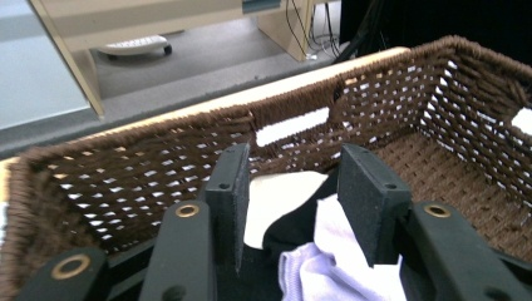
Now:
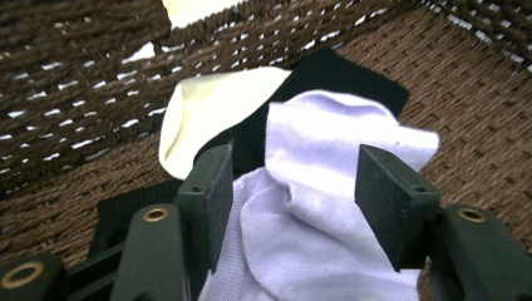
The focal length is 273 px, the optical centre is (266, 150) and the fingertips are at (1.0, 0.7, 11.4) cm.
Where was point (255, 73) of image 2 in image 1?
[300, 175]
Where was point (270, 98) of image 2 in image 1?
[312, 194]
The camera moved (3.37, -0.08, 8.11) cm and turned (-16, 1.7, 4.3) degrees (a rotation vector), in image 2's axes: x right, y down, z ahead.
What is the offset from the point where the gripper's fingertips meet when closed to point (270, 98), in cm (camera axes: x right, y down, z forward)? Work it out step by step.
In image 1: (312, 194)
Lens distortion: small
Corrected for the turn = (312, 194) rotated by (16, -1.7, -4.3) degrees = (304, 114)
Parallax in x = 304 - 270 = 34 px
Pixels from centre = 304 - 266 = 38 px
Depth = (focal length * move right - pixels from centre * move ahead) / parallax = (273 * 3.37 - 38 * 8.11) / 34 = (920.01 - 308.18) / 34 = 611.83 / 34 = 18.0 cm
Right of the camera = (x - centre x) * depth / focal length = (270 - 266) * 18.0 / 273 = 0.3 cm
Down from the camera = (y - centre y) * depth / focal length = (98 - 150) * 18.0 / 273 = -3.4 cm
From the fingertips = (right, down, depth) - fingertips = (0.3, -3.4, 18.0) - (1.0, 0.7, 11.4) = (-0.7, -4.1, 6.6) cm
Between the fingers? no
